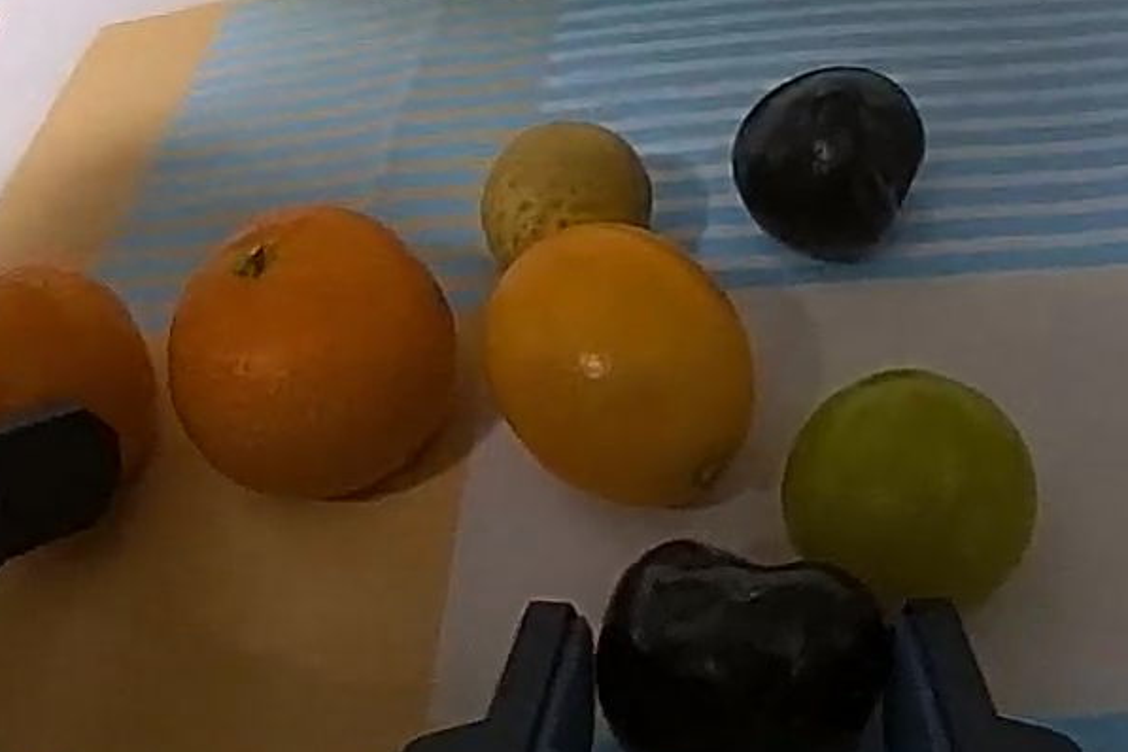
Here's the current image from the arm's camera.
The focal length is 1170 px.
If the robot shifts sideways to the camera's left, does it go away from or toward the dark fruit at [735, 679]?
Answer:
Away from
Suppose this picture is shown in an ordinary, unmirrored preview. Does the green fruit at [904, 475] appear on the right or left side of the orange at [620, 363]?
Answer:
Right
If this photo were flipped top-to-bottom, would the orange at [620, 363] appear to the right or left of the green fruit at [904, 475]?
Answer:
Left
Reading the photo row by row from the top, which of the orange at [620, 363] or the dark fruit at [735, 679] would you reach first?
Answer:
The orange
